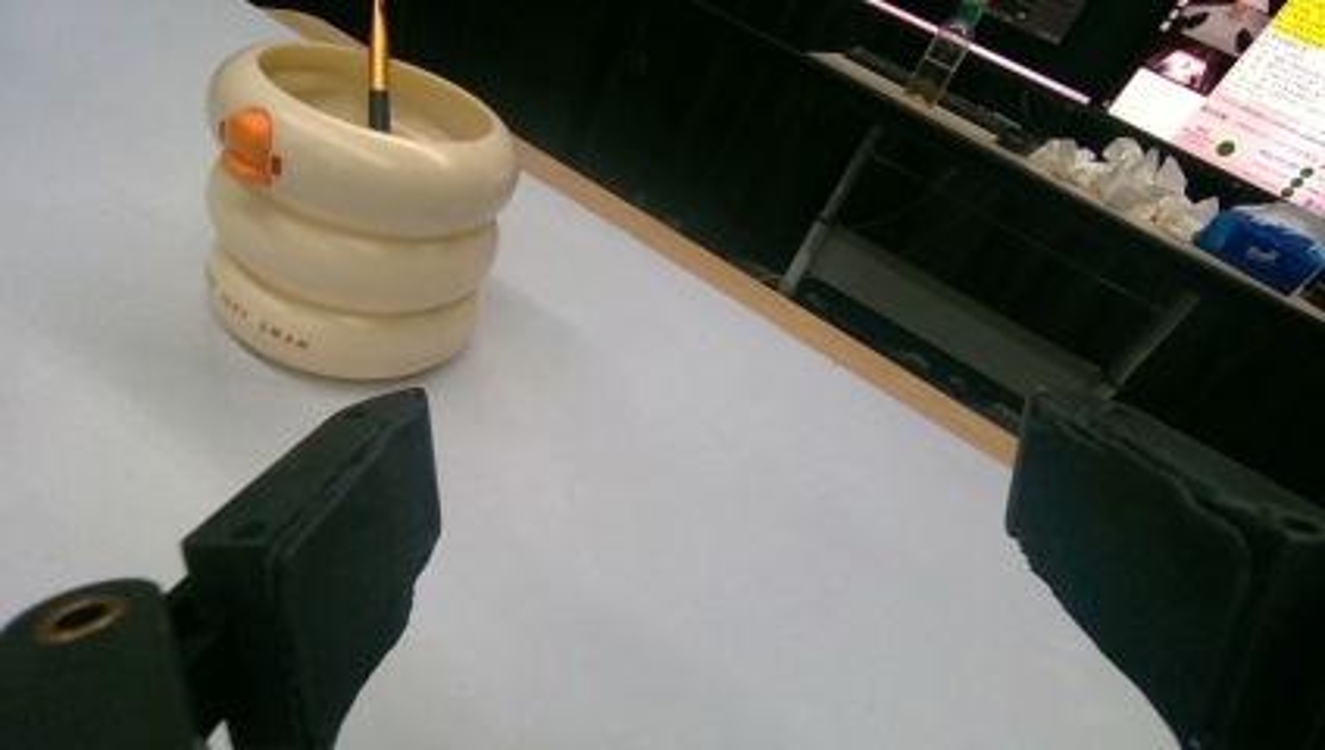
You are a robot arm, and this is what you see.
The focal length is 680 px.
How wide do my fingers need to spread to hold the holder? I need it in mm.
From the image, the width of the holder is estimated at 100 mm.
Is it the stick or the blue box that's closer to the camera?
Looking at the stick and the blue box, what sits nearer the lens is the stick.
